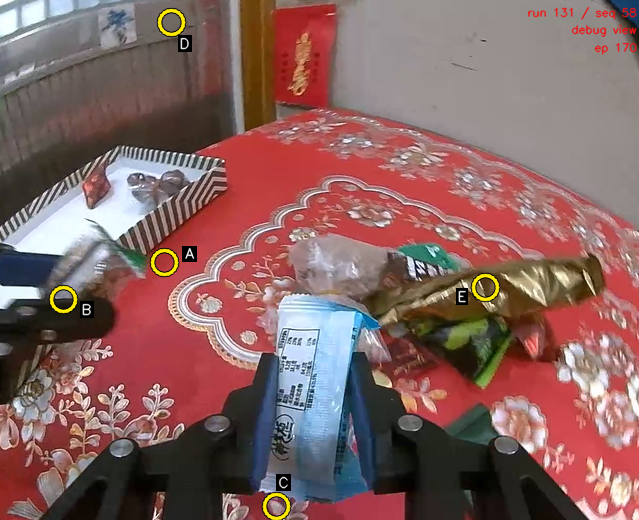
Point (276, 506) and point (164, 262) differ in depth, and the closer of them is point (276, 506).
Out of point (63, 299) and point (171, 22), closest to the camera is point (63, 299).
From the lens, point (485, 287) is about 0.185 metres away.
